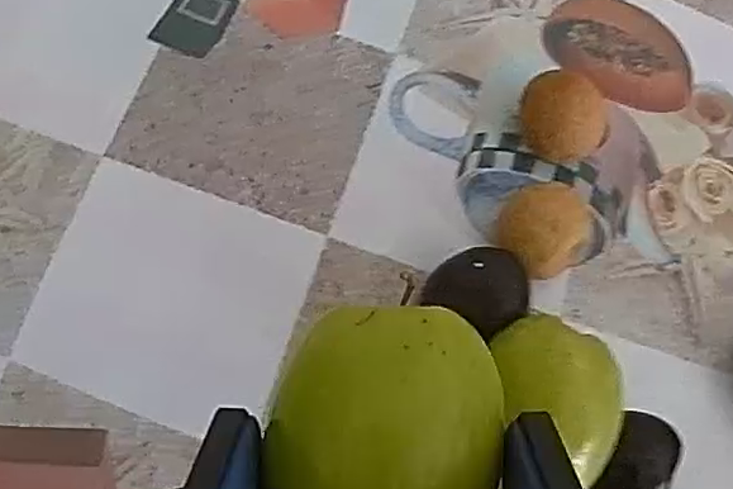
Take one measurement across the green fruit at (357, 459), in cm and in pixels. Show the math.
Real size ≈ 3.6 cm
Opposite edges: (262, 459), (499, 459)
Apparent size = 499 - 262 = 237 px
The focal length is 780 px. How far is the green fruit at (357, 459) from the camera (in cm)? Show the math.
Depth = focal length · real size / apparent size = 780 · 3.6 / 237 = 11.8 cm
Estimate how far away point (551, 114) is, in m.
0.21
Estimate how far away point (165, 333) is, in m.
0.19
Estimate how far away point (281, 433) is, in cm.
11.3
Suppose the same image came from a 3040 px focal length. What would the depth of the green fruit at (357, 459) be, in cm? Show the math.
Depth = focal length · real size / apparent size = 3040 · 3.6 / 237 = 46.2 cm
